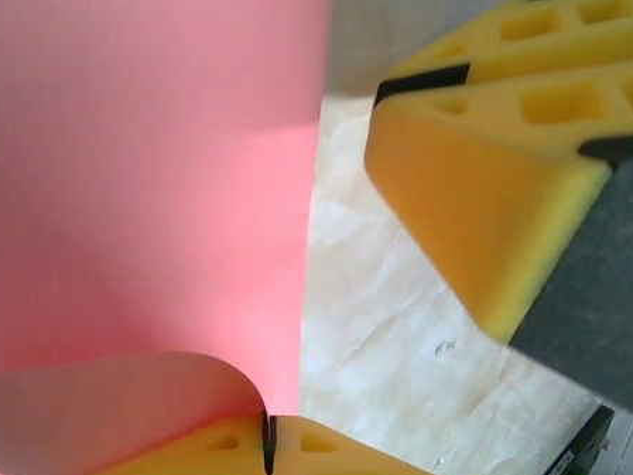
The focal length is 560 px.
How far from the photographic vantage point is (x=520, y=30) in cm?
10.5

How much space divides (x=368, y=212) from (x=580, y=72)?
61 millimetres

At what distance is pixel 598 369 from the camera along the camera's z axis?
0.298 ft

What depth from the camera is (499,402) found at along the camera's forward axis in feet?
0.892

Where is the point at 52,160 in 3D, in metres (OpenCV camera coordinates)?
(-0.036, -0.011, 0.074)

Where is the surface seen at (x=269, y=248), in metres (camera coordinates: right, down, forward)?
(-0.010, 0.002, 0.113)

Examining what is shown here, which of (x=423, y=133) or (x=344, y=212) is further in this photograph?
(x=344, y=212)

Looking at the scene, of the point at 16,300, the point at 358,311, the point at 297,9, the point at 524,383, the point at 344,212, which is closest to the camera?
the point at 16,300

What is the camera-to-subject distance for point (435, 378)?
0.672 ft

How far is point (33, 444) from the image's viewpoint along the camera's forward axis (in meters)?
0.080

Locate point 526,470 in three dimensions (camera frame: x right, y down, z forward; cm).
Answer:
(13.5, 15.1, 37.0)

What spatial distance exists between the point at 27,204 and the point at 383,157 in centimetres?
5.8

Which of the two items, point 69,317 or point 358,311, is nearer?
point 69,317

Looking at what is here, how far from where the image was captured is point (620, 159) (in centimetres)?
6.8

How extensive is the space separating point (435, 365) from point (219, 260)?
0.399ft

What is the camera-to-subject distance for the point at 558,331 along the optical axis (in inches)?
3.43

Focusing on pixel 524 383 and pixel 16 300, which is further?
pixel 524 383

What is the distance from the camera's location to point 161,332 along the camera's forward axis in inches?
3.87

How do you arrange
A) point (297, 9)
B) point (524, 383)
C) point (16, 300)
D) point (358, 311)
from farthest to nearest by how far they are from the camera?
point (524, 383) → point (358, 311) → point (297, 9) → point (16, 300)

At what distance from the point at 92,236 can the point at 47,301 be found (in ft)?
0.038

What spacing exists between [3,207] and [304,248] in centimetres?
6.5

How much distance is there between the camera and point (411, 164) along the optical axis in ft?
0.303

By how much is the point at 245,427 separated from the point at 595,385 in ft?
0.186
